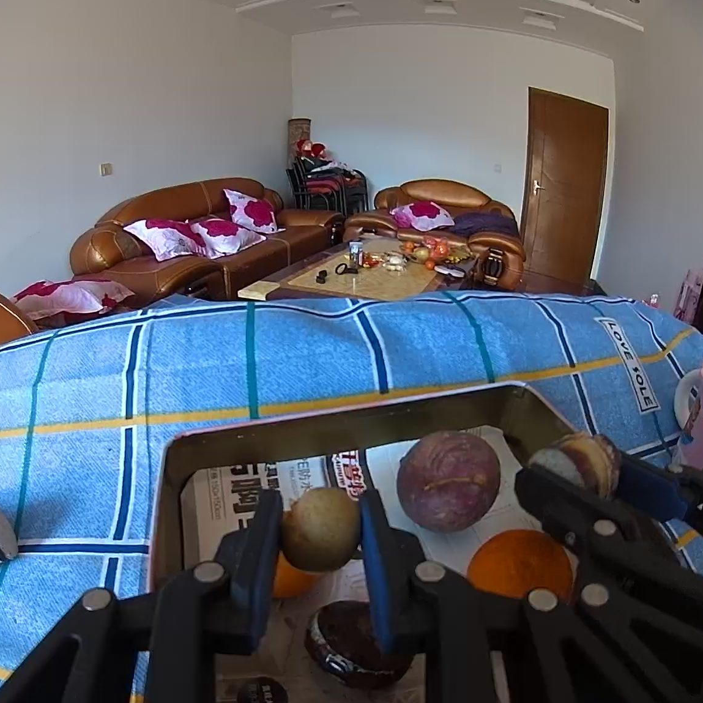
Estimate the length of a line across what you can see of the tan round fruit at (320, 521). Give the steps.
Actual size ≈ 2.6 cm
Edges: (320, 487), (320, 571)
Size in pixels = 571 − 487 = 84 px
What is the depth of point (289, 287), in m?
1.427
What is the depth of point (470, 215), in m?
2.879
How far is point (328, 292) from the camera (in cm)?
138.1
